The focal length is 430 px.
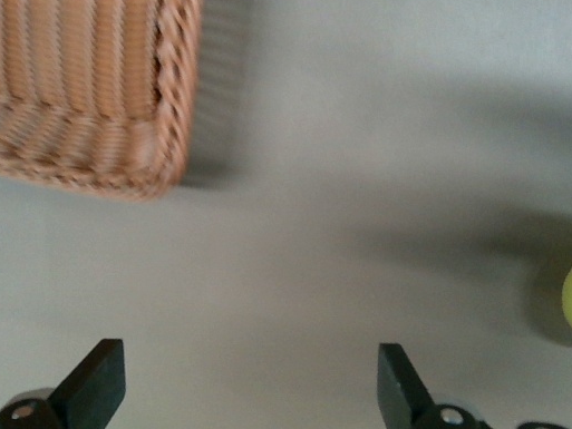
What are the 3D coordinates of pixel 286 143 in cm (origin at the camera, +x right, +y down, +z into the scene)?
(0.0, -5.2, 31.2)

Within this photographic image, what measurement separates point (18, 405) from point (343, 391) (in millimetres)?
337

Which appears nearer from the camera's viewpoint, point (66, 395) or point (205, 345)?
point (66, 395)

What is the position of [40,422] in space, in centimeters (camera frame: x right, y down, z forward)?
(-5.7, 4.8, 10.0)

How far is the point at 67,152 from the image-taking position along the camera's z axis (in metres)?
0.28

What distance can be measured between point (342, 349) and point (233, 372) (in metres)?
0.10

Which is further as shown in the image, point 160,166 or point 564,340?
point 564,340

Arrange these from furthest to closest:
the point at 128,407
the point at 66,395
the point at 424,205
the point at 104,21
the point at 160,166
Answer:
1. the point at 128,407
2. the point at 424,205
3. the point at 104,21
4. the point at 160,166
5. the point at 66,395

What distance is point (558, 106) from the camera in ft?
0.95

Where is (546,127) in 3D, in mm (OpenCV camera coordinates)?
(179, -60, 295)

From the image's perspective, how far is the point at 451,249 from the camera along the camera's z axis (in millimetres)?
336

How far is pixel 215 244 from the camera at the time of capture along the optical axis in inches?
13.75

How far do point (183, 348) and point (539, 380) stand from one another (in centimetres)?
31.3

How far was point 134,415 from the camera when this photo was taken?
432 millimetres

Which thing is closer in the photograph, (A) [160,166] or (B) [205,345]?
(A) [160,166]

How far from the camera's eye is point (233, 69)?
29.3 centimetres

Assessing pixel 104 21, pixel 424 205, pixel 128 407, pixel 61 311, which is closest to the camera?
pixel 104 21

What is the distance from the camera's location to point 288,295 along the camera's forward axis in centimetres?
36.3

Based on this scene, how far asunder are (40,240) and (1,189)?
51 millimetres

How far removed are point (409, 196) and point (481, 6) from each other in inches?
5.24

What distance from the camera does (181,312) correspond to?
14.91 inches

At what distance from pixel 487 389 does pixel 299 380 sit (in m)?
0.17

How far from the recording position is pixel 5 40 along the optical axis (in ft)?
0.97
